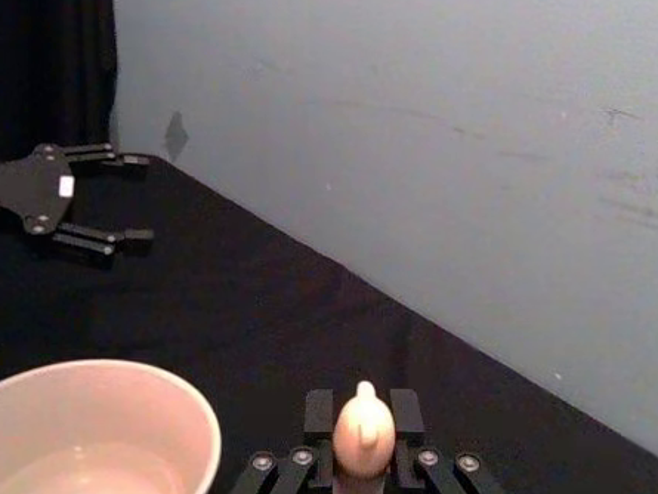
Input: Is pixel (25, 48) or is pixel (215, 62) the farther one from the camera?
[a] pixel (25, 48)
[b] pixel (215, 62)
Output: a
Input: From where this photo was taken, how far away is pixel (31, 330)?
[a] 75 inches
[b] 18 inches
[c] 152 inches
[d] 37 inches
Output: b
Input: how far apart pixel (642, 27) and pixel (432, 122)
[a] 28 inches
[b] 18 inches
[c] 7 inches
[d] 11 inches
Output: c
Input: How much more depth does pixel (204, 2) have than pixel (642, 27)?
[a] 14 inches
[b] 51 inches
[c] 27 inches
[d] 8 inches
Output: a
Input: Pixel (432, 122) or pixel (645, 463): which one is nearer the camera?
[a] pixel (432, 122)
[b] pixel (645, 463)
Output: b
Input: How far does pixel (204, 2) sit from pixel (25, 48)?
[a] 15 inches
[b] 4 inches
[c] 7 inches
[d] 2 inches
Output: a
